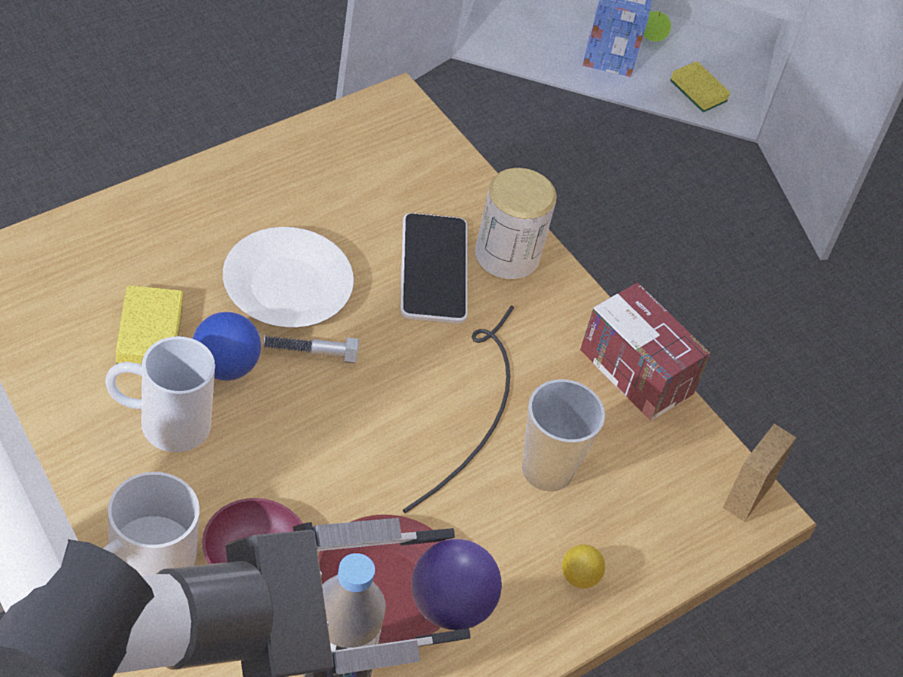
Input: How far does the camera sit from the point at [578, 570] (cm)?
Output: 174 cm
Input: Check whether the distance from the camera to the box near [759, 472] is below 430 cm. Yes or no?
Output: yes
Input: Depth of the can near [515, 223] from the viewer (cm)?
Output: 193 cm
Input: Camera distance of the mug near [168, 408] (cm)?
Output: 175 cm
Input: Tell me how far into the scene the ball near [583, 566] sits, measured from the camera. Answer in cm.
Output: 174 cm
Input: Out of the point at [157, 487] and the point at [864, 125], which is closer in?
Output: the point at [157, 487]
